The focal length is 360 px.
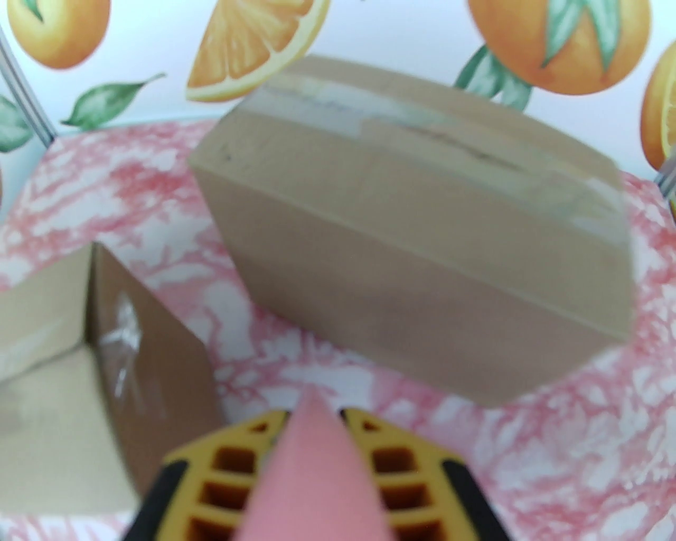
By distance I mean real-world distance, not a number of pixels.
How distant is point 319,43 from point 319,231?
0.326 m

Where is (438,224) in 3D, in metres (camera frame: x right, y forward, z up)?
(0.048, 0.134, 0.012)

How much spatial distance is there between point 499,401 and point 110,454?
9.66 inches

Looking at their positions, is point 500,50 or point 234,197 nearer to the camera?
point 234,197

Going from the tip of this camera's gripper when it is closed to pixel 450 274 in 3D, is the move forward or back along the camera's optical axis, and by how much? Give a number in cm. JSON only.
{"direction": "forward", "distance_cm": 3.8}

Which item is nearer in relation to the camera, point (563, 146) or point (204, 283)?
point (563, 146)

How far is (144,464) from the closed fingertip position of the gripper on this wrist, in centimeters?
8.0

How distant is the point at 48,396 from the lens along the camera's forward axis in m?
0.103

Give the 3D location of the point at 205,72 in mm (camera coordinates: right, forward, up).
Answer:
(-155, 423, 253)

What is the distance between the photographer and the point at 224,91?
1.472 ft

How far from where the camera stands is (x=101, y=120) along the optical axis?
516mm

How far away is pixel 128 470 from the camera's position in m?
0.093

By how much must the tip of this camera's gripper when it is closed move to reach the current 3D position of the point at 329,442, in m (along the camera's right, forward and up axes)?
(0.001, -0.021, 0.008)

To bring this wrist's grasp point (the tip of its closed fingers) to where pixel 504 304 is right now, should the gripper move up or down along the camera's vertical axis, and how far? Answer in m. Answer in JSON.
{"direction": "up", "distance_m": 0.029}

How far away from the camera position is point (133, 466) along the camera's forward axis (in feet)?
0.319

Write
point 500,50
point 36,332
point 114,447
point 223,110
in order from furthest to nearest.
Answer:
point 223,110
point 500,50
point 36,332
point 114,447

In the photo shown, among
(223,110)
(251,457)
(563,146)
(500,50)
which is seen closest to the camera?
(251,457)

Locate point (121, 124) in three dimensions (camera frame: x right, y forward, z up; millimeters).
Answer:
(-333, 497, 221)

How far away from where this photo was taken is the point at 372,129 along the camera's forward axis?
0.162 m

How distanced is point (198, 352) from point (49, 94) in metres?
0.606

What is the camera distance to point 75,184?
426 mm

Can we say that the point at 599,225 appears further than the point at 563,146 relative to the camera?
No

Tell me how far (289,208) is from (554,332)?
0.418ft

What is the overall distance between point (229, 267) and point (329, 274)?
0.177 m

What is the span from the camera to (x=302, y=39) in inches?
14.31

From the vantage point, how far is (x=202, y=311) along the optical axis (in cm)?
30.7

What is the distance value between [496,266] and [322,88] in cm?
13.4
